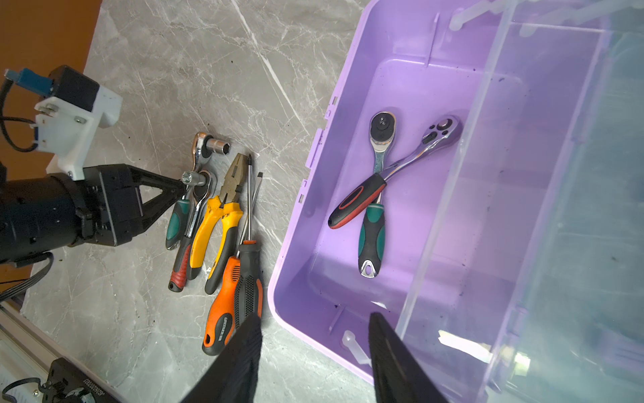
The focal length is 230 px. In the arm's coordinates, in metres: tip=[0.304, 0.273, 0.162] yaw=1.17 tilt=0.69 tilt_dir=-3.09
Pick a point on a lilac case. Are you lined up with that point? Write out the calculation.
Lilac case: at (297, 224)
Where the gripper would land if it went straight down: (358, 270)
Error right in the image ~ -0.040 m
Error up in the image ~ 0.042 m
Image right, in the arm's axes = (cos(yaw), sin(yaw)) = (cos(1.17), sin(1.17)) = (0.390, 0.921)
Image up, in the arm's axes = (-sin(yaw), cos(yaw)) = (-0.921, 0.390)
Move = error right * image right + error up * image up = -0.040 * (0.390, 0.921) + 0.042 * (-0.921, 0.390) = (-0.054, -0.020) m
Target = tip + move = (0.304, 0.273) + (-0.054, -0.020) = (0.250, 0.253) m
Length of the move = sqrt((-0.054)**2 + (-0.020)**2) = 0.058 m
Lined up (within 0.02 m)? 0.058 >= 0.02, so no
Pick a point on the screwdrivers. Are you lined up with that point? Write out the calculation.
Screwdrivers: at (223, 306)
Where the gripper would land if it went straight down: (358, 270)
Error right in the image ~ -0.149 m
Error up in the image ~ -0.043 m
Image right, in the arm's axes = (cos(yaw), sin(yaw)) = (cos(1.17), sin(1.17)) = (0.390, 0.921)
Image up, in the arm's axes = (-sin(yaw), cos(yaw)) = (-0.921, 0.390)
Move = error right * image right + error up * image up = -0.149 * (0.390, 0.921) + (-0.043) * (-0.921, 0.390) = (-0.019, -0.154) m
Target = tip + move = (0.304, 0.273) + (-0.019, -0.154) = (0.285, 0.119) m
Length of the move = sqrt((-0.019)**2 + (-0.154)**2) = 0.155 m
Lined up (within 0.02 m)? 0.155 >= 0.02, so no
